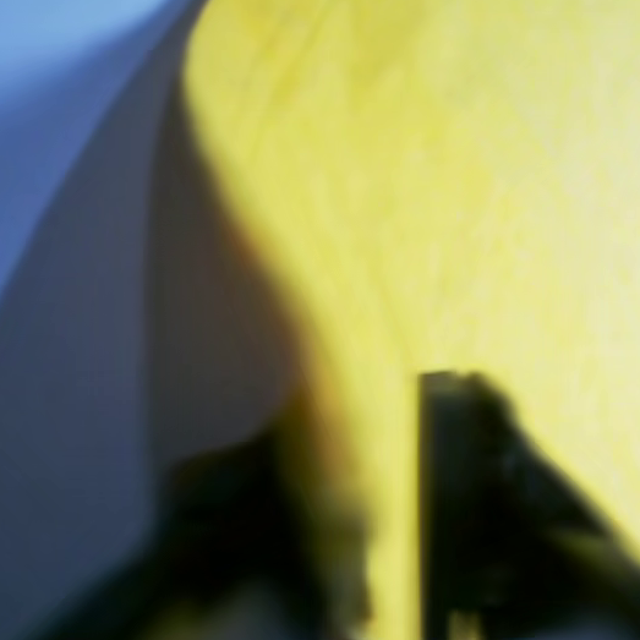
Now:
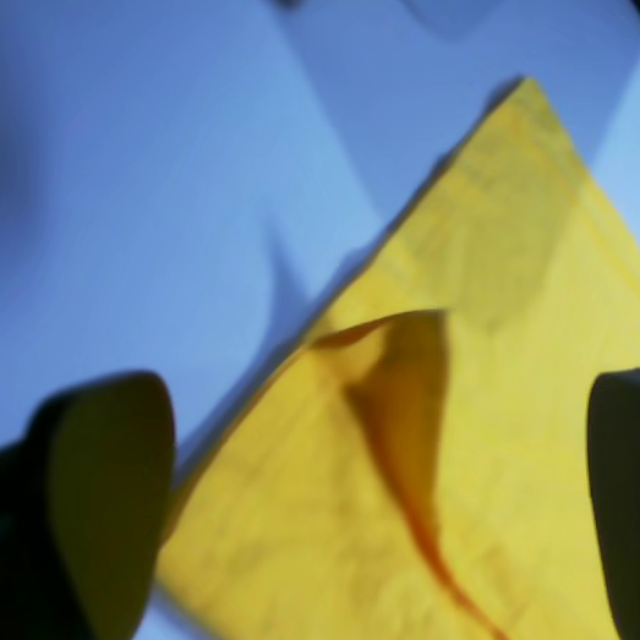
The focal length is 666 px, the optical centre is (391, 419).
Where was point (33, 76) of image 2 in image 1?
out of view
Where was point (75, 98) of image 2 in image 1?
out of view
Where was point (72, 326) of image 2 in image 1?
out of view
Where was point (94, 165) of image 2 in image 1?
out of view
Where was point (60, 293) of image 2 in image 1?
out of view
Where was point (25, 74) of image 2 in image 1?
out of view
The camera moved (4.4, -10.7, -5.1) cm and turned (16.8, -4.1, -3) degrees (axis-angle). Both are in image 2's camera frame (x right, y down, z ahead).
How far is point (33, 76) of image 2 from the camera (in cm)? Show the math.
Match in image 1: out of view, so can't triangulate
Depth by eye ~ 21.3 cm
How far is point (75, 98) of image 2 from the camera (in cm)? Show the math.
Match in image 1: out of view, so can't triangulate
Depth by eye ~ 21.9 cm
